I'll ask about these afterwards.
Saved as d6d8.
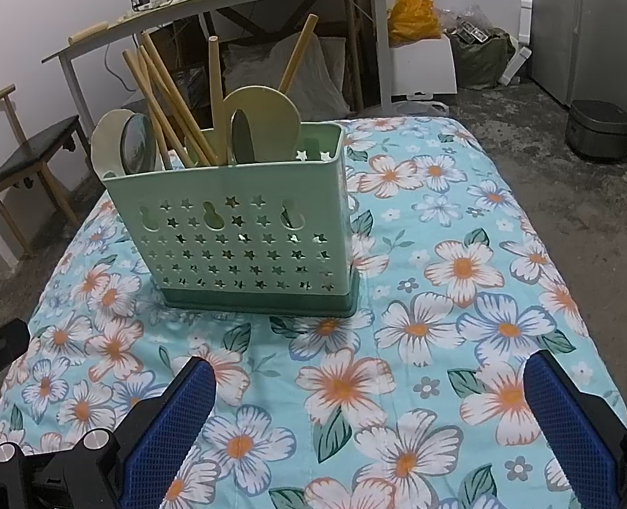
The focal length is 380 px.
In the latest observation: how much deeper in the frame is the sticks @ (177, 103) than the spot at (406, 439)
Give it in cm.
4.6 centimeters

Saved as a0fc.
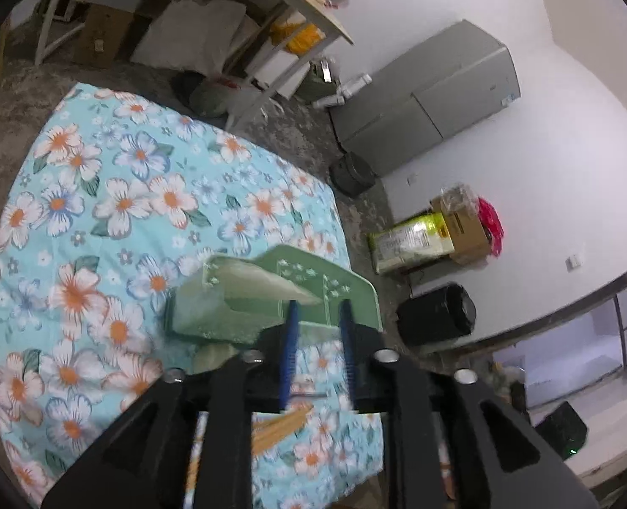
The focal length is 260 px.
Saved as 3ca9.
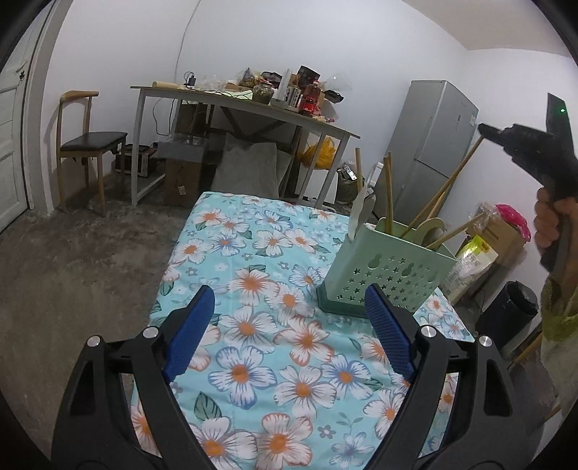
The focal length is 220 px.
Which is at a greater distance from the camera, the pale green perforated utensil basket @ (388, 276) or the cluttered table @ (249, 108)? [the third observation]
the cluttered table

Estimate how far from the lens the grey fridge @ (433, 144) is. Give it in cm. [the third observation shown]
161.5 centimeters

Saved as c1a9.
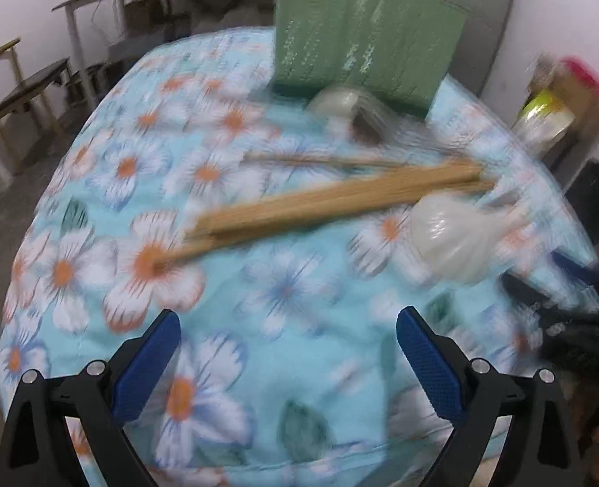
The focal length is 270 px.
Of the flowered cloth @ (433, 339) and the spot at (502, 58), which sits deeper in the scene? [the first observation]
the spot at (502, 58)

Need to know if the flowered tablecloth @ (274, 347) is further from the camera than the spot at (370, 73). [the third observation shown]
no

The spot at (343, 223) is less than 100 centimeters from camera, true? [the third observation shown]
yes

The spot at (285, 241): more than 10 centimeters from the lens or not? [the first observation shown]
yes

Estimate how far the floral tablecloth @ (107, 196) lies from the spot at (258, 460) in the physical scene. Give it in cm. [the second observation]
34.0 centimeters

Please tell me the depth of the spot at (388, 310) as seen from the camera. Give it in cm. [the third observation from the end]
157.4 centimeters

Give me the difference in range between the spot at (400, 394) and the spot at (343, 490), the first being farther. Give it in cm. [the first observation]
4.3 centimeters

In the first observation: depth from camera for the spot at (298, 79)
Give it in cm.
146.5 centimeters

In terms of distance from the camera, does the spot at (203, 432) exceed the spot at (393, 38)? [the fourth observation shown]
no

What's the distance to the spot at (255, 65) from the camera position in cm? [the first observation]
136.3 centimeters

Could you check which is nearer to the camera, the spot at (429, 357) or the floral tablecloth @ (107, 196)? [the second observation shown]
the floral tablecloth @ (107, 196)

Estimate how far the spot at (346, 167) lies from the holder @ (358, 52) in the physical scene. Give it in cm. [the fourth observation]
12.8 centimeters

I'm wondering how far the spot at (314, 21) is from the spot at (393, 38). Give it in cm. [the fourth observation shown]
7.5 centimeters

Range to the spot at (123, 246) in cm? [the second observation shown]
21.1 centimeters

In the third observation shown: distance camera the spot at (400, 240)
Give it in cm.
24.5 centimeters

